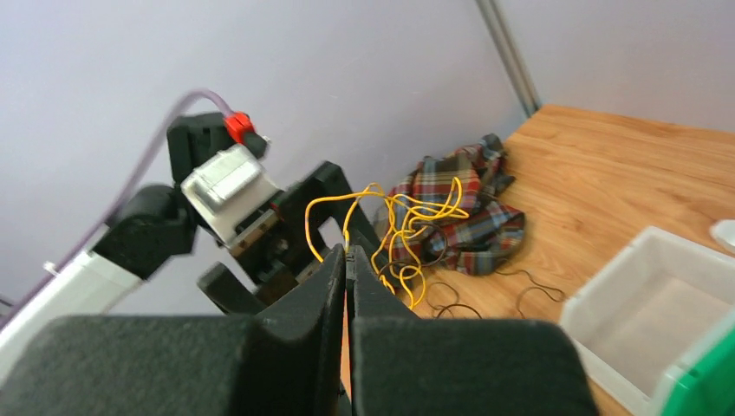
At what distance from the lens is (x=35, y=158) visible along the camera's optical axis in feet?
1.890

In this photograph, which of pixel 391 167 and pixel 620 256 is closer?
pixel 620 256

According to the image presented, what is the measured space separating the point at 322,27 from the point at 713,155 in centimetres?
64.0

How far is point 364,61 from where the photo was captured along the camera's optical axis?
27.79 inches

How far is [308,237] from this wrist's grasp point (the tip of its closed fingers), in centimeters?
16.3

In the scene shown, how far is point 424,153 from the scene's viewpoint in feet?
2.709

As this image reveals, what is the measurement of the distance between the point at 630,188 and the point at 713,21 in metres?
0.233

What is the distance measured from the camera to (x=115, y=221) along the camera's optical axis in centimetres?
31.9

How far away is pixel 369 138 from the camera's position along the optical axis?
76.7 cm

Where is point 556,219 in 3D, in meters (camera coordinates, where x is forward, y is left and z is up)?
(0.617, -0.319, -0.023)

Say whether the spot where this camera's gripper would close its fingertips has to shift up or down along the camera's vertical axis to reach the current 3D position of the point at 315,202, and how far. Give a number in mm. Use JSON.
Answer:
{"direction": "up", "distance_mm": 22}

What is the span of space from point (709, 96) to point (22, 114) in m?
1.006

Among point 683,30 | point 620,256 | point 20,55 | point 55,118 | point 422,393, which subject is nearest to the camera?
point 422,393

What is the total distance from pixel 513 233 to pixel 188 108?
1.905 feet

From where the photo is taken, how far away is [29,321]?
1.068ft

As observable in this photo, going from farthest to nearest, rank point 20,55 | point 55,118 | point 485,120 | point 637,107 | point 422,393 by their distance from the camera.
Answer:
point 485,120 → point 637,107 → point 55,118 → point 20,55 → point 422,393

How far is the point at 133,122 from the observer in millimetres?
608

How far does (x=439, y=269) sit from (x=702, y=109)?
0.472m

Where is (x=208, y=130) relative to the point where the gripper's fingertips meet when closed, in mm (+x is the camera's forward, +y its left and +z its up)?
(159, 123, 82)

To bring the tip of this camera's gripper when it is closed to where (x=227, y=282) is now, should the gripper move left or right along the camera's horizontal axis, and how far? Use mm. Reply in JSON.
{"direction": "left", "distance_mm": 89}

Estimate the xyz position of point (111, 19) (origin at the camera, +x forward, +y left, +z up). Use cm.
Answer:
(54.8, 37.6, 27.7)

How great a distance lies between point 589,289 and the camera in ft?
1.415

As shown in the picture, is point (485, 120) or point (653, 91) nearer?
point (653, 91)

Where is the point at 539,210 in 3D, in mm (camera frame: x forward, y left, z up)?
(651, -307, -8)

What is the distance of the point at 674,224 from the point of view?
1.645 feet

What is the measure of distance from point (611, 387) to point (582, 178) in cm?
36.7

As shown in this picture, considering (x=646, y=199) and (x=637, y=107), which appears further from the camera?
(x=637, y=107)
